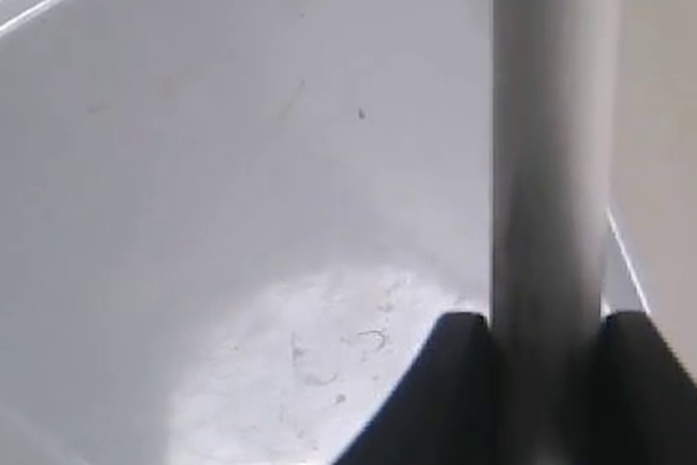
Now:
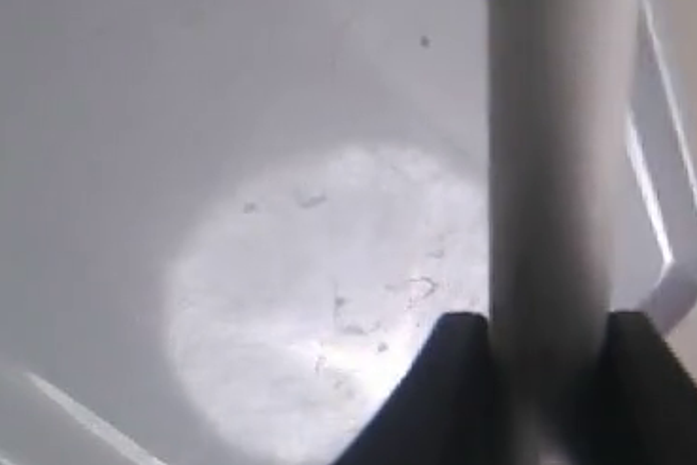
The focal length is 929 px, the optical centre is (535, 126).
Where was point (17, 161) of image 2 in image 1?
[17, 220]
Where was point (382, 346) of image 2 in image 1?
[340, 397]
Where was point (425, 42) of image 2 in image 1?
[362, 114]
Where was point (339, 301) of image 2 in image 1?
[297, 352]
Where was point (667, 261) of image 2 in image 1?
hidden
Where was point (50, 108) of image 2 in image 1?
[44, 175]
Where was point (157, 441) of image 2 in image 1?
out of view
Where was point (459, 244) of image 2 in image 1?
[405, 300]
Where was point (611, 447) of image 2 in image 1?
on the gripper
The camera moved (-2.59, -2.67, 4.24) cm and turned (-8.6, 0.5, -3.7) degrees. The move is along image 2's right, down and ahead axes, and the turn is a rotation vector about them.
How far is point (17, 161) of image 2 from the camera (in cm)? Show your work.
In image 1: (17, 220)
Lens distortion: small
With the camera's turn undone = (17, 220) rotated by (8.6, -0.5, 3.7) degrees = (6, 46)
Disparity in y = 46 - 161 = -115 px
Pixels from centre = 46 - 126 = -80 px
Depth = (focal length × move down - pixels from centre × move ahead) / disparity = (929 × (-2.67) - (-80) × 4.24) / (-115) = (-2480.43 - (-339.2)) / (-115) = -2141.23 / (-115) = 18.6 cm
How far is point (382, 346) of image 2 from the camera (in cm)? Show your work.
In image 1: (340, 397)
Lens distortion: small
With the camera's turn undone = (340, 397) rotated by (8.6, -0.5, 3.7) degrees = (325, 239)
Disparity in y = 239 - 346 = -107 px
Pixels from centre = 239 - 126 = 113 px
Depth = (focal length × move down - pixels from centre × move ahead) / disparity = (929 × (-2.67) - 113 × 4.24) / (-107) = (-2480.43 - 479.12) / (-107) = -2959.55 / (-107) = 27.7 cm
